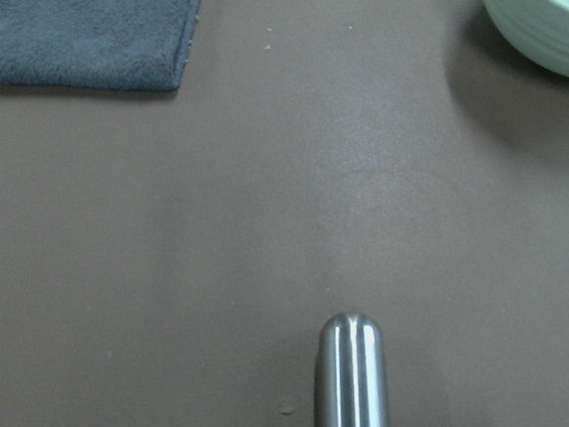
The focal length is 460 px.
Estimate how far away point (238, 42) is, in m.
0.244
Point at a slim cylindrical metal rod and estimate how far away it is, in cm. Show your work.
Pixel: (352, 401)
Opposite edges: (316, 395), (386, 395)
Apparent span = 386 − 316 = 70 px
Real span ≈ 2.2 cm
Depth = focal length × real span / apparent span = 460 × 2.2 / 70 = 14.5 cm
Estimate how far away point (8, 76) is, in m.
0.231
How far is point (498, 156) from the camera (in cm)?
21.5
